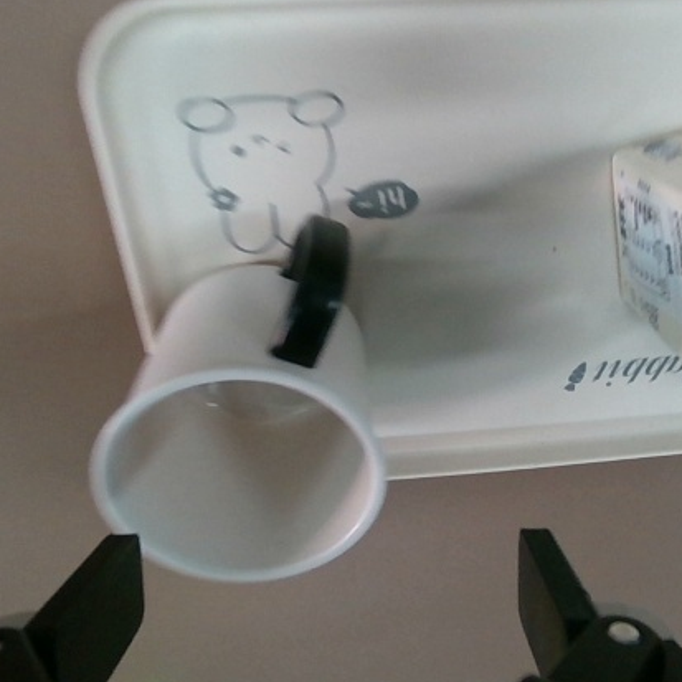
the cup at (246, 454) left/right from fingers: left 46 mm
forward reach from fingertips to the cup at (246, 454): 115 mm
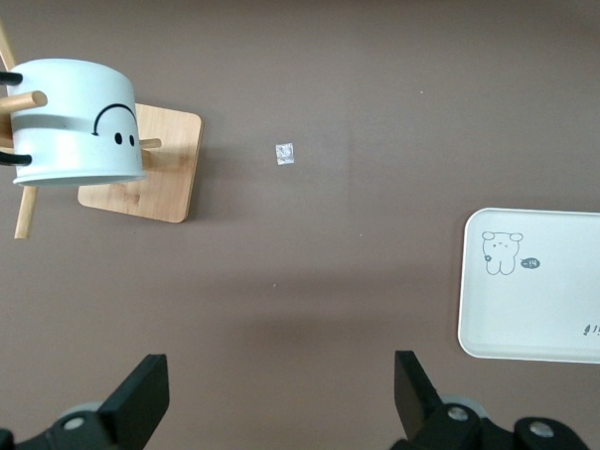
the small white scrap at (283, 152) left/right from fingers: left 26 mm
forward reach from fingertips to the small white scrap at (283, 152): 407 mm
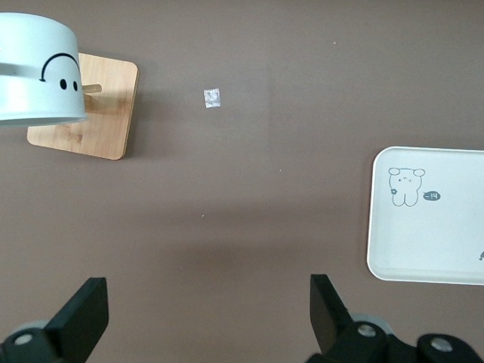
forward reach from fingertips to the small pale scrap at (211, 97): 406 mm
